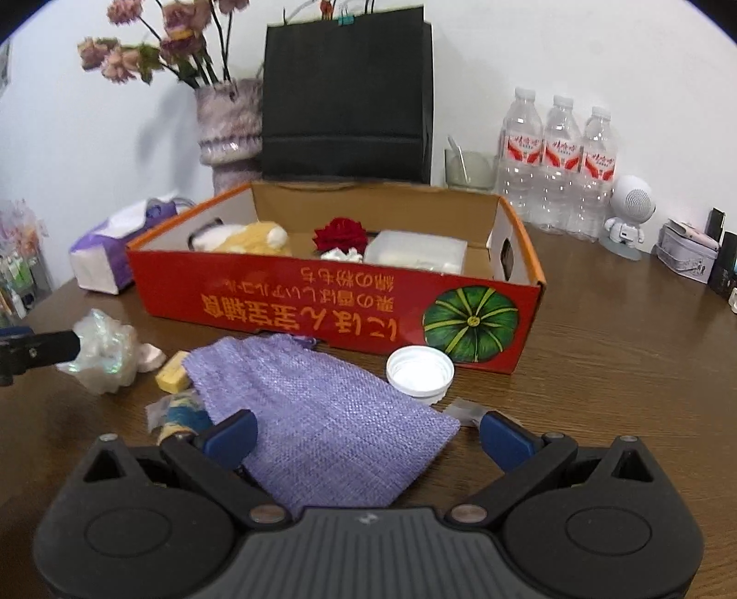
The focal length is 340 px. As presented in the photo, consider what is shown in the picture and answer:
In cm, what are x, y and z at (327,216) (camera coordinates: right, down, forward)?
(-5.4, -14.8, 41.8)

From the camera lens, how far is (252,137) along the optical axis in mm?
481

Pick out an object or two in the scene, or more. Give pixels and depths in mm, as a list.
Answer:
- purple pouch (318, 414): 175 mm

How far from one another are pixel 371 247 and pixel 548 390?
0.187 meters

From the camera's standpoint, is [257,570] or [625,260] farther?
[625,260]

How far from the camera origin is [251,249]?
27.2 cm

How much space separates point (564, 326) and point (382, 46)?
1.359 feet

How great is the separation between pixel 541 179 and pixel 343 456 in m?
0.488

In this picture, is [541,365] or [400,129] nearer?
[541,365]

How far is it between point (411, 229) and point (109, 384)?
35.5 centimetres

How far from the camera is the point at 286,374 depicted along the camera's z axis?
19.7 cm

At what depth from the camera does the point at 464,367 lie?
22.6 centimetres

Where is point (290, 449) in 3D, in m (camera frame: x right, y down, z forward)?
(-0.037, 0.055, 0.153)

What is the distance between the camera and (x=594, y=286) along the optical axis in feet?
1.100

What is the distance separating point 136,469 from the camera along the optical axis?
0.204ft

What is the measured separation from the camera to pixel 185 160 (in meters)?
0.631

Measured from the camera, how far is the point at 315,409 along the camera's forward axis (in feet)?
0.583

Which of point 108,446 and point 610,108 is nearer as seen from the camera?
point 108,446
